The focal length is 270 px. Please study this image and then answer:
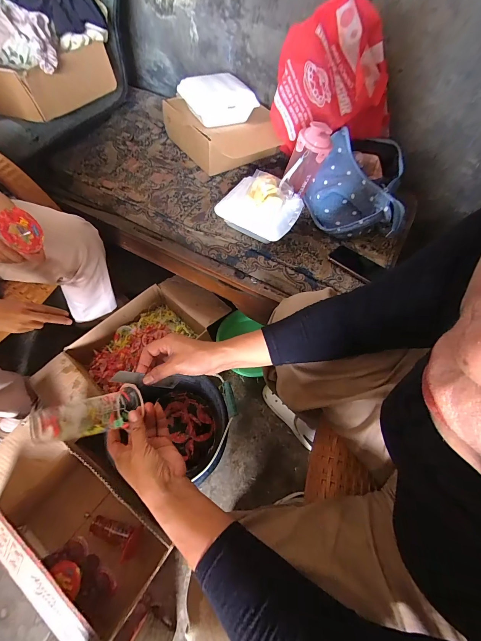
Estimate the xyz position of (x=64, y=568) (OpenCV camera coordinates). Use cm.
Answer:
(-36.2, 51.2, 54.7)

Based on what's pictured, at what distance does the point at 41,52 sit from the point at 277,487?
3.780 ft

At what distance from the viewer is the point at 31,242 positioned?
0.47m

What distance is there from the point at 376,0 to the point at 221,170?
48.5cm

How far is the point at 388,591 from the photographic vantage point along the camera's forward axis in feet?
0.99

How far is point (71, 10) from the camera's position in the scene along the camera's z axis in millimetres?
622

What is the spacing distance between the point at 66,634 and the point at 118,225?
90.2 cm

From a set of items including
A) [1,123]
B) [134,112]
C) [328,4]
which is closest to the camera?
[328,4]

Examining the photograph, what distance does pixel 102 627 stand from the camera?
1.756 feet

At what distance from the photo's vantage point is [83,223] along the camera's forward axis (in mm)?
623

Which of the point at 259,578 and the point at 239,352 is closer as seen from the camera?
the point at 259,578

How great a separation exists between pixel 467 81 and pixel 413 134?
0.15 meters

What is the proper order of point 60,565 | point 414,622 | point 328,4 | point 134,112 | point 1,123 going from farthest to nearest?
point 134,112 → point 1,123 → point 328,4 → point 60,565 → point 414,622

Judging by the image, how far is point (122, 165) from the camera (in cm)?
81.1

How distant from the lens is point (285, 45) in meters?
0.67

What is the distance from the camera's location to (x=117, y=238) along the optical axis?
0.82 m

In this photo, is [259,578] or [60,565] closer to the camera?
[259,578]

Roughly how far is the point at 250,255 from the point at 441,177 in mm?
608

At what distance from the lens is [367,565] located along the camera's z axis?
1.058 feet

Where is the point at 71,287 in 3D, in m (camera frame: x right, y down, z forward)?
(-0.422, -0.081, 0.685)

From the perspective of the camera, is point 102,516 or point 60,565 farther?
point 102,516

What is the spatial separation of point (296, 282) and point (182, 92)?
0.59 meters

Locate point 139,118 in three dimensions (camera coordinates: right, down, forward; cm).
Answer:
(-32.5, -64.6, 89.6)
